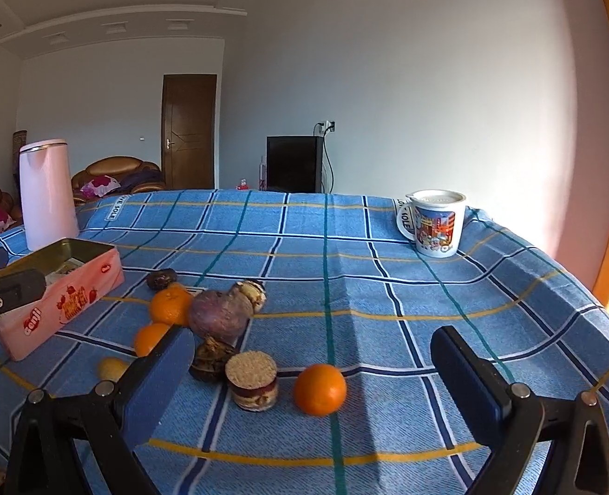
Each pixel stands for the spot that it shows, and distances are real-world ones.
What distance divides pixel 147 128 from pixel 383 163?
3.75 m

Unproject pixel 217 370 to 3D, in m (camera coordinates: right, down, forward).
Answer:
(-0.062, 0.087, 0.183)

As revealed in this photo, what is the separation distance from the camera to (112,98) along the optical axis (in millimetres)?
3080

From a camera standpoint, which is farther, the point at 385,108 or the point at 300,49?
the point at 300,49

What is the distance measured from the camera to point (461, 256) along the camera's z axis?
0.42m

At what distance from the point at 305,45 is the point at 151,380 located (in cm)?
243.1

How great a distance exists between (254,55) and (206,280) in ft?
10.79

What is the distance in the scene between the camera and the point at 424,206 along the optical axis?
16.23 inches

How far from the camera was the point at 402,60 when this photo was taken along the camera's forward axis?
117.4cm

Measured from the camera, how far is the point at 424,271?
37.9cm

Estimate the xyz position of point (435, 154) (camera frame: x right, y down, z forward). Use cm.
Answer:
(60.0, -42.8, 116.2)

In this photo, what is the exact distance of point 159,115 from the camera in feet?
11.84

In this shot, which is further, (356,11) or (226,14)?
(226,14)

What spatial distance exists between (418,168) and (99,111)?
4290 millimetres

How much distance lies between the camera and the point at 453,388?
0.268 ft

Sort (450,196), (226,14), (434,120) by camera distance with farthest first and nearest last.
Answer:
(226,14) → (434,120) → (450,196)

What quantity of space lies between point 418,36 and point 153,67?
13.102 ft

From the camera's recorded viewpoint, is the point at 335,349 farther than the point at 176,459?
Yes

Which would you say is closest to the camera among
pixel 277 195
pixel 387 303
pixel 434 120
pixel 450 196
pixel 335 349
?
pixel 335 349

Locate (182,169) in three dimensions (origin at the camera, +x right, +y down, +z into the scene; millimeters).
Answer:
(-1953, -1237, 4147)

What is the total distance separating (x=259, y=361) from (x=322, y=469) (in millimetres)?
82

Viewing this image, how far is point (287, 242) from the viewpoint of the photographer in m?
0.47

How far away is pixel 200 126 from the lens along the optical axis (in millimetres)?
4069
